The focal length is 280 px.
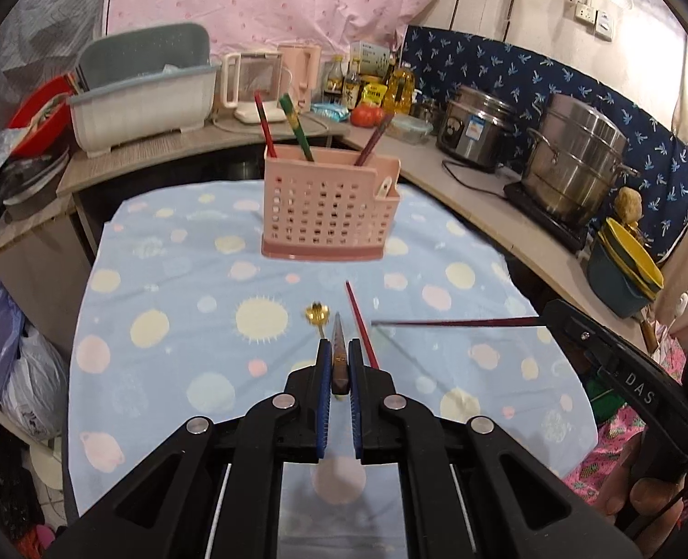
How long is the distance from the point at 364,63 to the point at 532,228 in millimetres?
1005

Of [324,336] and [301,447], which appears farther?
[324,336]

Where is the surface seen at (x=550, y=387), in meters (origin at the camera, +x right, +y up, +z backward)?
(0.297, -0.157, -0.303)

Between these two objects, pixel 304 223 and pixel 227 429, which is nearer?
pixel 227 429

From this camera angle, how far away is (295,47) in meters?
0.641

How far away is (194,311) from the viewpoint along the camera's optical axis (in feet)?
0.982

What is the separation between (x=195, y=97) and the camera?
51.0 centimetres

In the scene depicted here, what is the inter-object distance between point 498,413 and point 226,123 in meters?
0.860

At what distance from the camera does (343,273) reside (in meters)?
0.395

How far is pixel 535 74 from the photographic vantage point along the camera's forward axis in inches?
25.35

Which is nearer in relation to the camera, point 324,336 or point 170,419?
point 170,419

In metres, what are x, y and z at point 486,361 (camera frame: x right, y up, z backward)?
(0.185, -0.107, -0.323)

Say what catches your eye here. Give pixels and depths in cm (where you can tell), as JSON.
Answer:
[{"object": "brown chopstick", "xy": [338, 352]}, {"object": "bright red chopstick", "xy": [361, 324], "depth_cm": 33.1}, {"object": "gold spoon", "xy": [317, 314], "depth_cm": 33.0}, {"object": "pink perforated holder", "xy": [330, 210], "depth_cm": 35.4}, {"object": "counter", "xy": [142, 146], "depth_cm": 49.3}]

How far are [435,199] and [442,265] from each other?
0.268 m

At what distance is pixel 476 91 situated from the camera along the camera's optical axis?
26.30 inches

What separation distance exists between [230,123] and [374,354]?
70.3 cm

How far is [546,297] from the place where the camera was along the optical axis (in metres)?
0.572

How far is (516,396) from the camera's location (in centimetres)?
28.8
